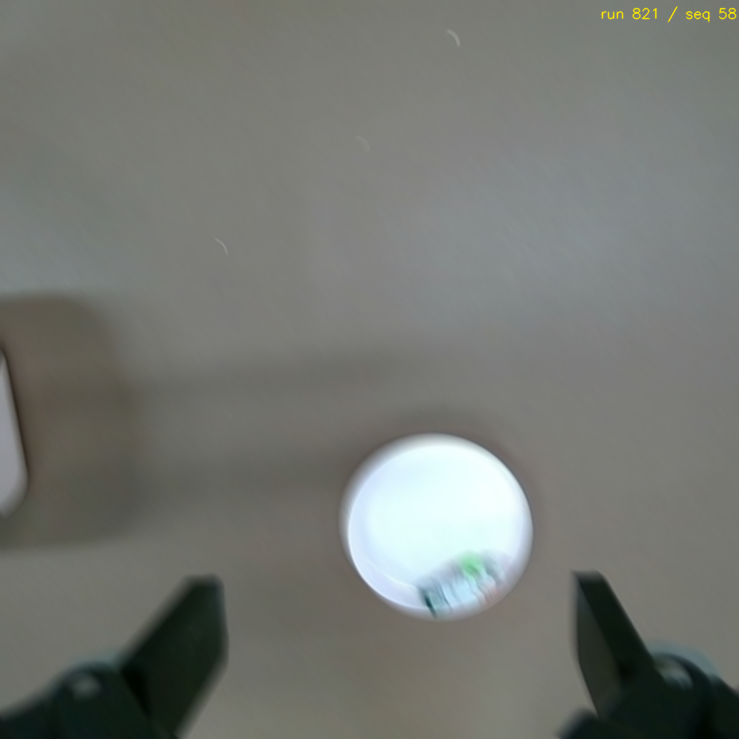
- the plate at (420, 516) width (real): 184 mm.
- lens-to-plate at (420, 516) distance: 605 mm.
